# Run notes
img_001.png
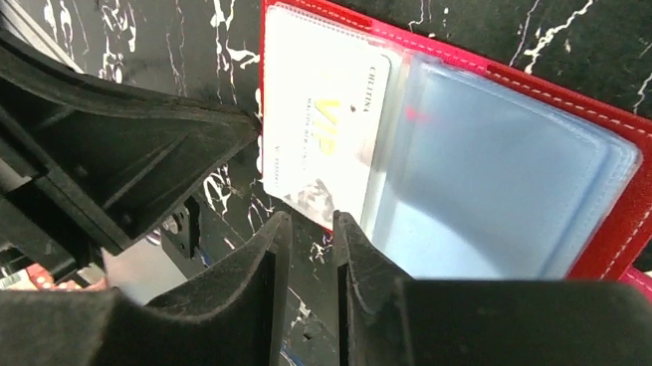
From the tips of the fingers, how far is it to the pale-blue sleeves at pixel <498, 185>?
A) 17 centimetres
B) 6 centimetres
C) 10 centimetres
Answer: B
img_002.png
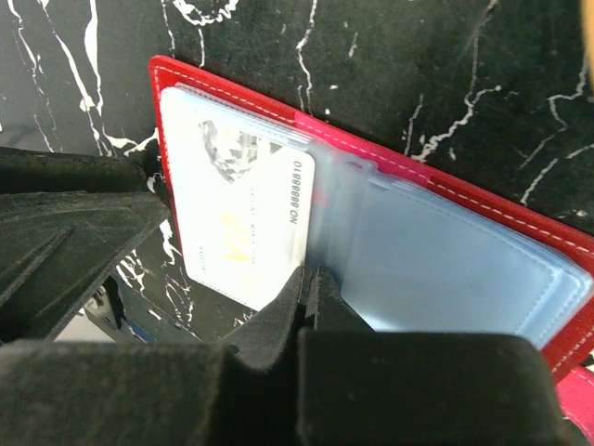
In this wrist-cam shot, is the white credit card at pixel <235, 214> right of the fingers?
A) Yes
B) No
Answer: B
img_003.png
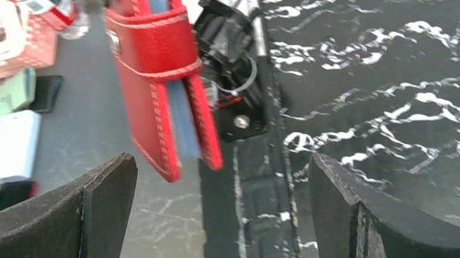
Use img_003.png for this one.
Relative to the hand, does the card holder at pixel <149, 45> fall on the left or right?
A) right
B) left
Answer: B
